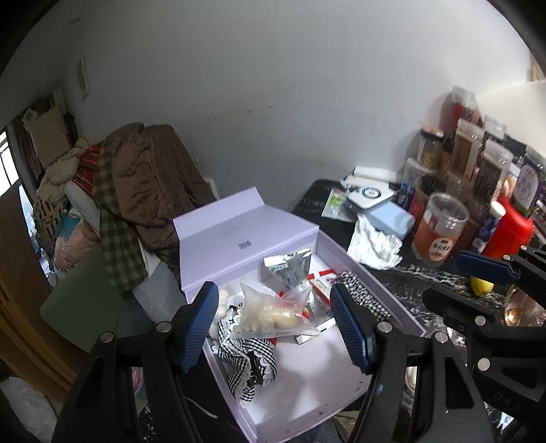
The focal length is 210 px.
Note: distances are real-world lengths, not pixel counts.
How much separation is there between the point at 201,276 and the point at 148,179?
47.5 cm

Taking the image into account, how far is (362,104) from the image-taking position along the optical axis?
388 millimetres

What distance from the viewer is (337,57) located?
13.25 inches

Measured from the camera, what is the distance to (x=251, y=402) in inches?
7.27

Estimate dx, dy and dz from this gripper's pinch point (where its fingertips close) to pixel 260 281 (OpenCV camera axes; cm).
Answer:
(-1.7, 4.4, 18.5)

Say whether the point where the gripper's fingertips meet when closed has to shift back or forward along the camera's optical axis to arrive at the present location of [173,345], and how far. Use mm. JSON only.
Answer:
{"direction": "back", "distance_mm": 66}

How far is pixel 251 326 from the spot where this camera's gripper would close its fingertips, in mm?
105

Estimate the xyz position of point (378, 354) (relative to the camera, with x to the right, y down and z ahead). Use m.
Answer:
(0.040, 0.047, 0.061)

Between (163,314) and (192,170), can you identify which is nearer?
(163,314)

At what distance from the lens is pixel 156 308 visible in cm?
57.5

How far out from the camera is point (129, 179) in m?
0.507

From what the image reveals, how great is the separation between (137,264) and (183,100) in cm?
59.3

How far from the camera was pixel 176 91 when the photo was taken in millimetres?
591

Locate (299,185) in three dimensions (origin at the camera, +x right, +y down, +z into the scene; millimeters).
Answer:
(84, -137, 631)

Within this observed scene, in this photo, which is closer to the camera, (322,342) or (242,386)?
(242,386)

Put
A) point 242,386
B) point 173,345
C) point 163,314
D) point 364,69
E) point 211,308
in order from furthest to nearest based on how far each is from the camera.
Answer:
point 163,314 → point 364,69 → point 242,386 → point 211,308 → point 173,345

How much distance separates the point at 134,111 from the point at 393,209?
45.78 inches

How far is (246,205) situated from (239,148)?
0.261 metres

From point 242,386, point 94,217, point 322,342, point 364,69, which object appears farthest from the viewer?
point 94,217

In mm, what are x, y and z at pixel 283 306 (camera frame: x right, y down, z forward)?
(12, 84, 219)

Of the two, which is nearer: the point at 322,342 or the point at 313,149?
the point at 322,342

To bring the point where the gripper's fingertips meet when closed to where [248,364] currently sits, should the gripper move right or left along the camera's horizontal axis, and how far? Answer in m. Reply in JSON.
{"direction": "left", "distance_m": 0.024}

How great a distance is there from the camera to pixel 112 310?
69.1cm

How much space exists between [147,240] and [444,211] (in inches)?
29.23

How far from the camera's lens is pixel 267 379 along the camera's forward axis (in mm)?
190

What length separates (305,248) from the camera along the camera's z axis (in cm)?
32.8

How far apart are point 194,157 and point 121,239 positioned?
0.438 metres
